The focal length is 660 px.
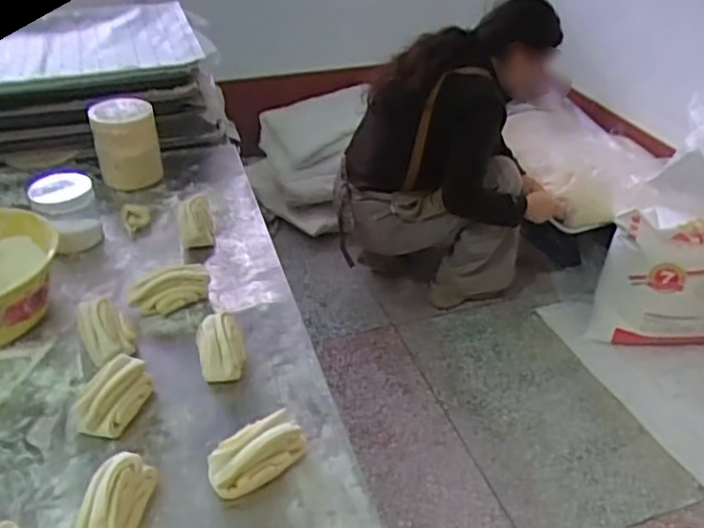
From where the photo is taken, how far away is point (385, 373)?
1837 millimetres

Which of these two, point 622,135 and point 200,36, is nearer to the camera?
point 200,36

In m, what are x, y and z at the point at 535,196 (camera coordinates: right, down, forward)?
(0.524, -0.193, 1.882)

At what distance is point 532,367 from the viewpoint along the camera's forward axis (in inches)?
73.58

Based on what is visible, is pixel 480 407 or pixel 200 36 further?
pixel 480 407

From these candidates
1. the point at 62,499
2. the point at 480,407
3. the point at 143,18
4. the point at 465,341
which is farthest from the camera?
the point at 465,341

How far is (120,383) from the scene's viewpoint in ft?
2.228

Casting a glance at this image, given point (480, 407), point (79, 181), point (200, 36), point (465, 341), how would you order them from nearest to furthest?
1. point (79, 181)
2. point (200, 36)
3. point (480, 407)
4. point (465, 341)

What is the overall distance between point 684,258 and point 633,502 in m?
0.677

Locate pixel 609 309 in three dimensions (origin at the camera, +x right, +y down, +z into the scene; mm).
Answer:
(744, 131, 1900)

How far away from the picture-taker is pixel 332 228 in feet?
7.866

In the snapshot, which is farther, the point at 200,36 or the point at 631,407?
the point at 631,407

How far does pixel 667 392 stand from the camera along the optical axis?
1.771 metres

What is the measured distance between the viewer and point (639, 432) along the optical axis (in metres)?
1.668

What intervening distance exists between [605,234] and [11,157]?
5.427ft

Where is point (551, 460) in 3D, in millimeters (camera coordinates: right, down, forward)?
(488, 481, 1610)

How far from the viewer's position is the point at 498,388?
1796 mm

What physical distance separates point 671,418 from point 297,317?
1.284 metres

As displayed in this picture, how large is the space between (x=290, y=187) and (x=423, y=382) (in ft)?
3.389

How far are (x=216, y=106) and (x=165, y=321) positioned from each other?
2.002 feet

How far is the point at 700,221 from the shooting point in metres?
1.683

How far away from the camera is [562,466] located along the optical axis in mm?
1593

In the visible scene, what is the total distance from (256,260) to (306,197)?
1580 mm
